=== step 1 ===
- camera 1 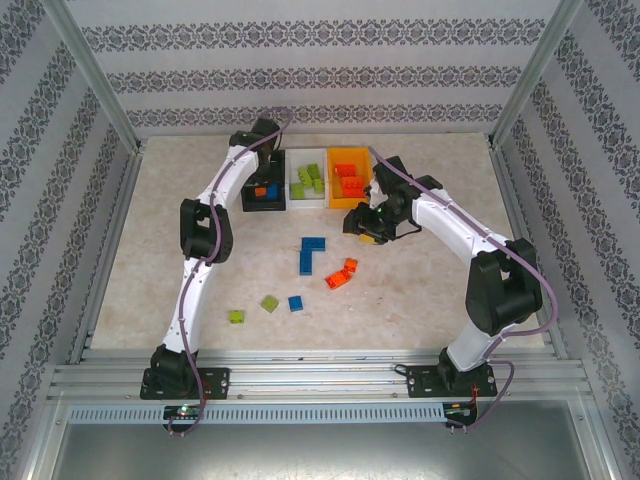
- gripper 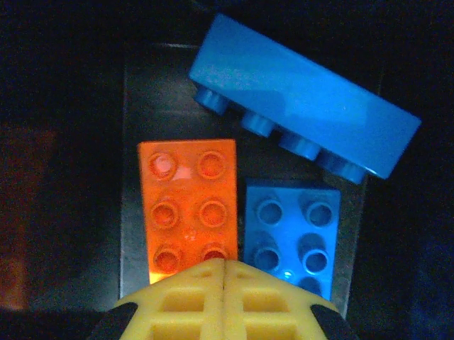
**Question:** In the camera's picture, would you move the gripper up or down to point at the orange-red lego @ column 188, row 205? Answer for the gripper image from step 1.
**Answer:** For pointing at the orange-red lego @ column 188, row 205, the required shift in the wrist image is up.

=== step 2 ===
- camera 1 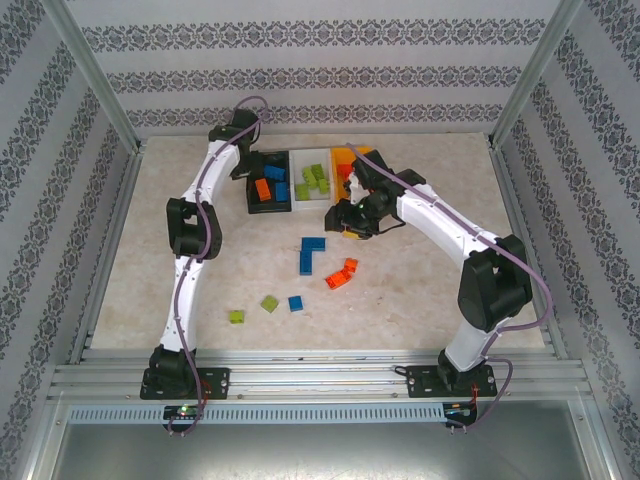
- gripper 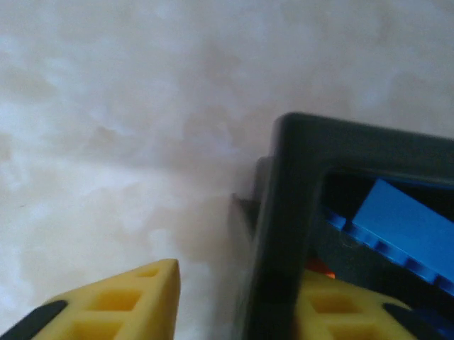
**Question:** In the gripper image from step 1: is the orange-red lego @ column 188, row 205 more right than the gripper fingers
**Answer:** No

